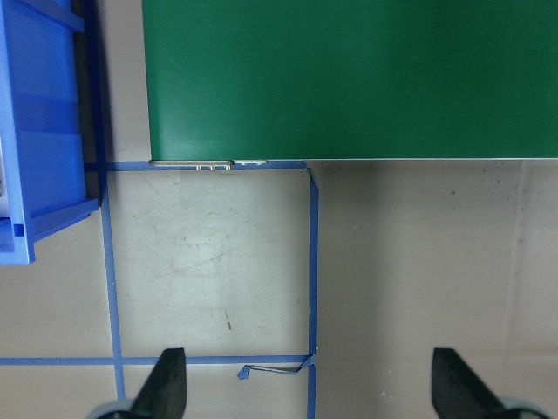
In the pointing direction, the distance still to close between the jaws and the blue plastic bin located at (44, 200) is 21.3 cm.
Getting the TCP in line with the blue plastic bin takes 22.9 cm left and 4.5 cm up.
